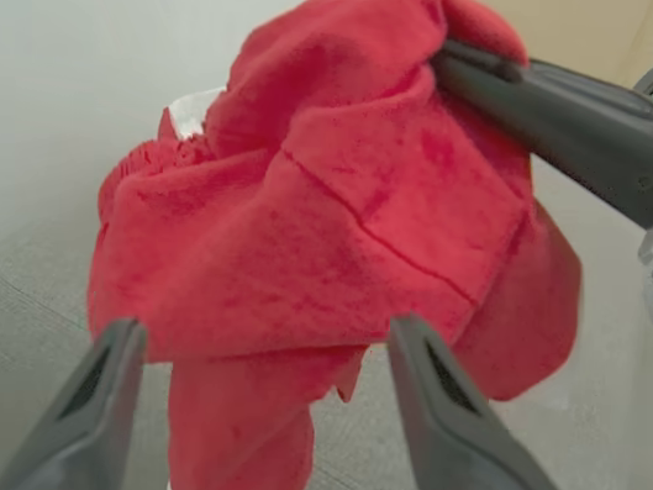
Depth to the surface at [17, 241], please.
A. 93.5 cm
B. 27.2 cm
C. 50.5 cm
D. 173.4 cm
C
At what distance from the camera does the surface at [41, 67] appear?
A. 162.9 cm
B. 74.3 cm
B
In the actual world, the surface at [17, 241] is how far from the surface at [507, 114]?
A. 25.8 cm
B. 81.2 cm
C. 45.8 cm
C
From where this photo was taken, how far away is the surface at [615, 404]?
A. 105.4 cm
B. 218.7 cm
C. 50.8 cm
C
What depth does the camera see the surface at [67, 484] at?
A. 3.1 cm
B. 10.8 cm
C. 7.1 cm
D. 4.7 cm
C
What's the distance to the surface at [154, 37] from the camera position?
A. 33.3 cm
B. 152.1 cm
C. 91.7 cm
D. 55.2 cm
C
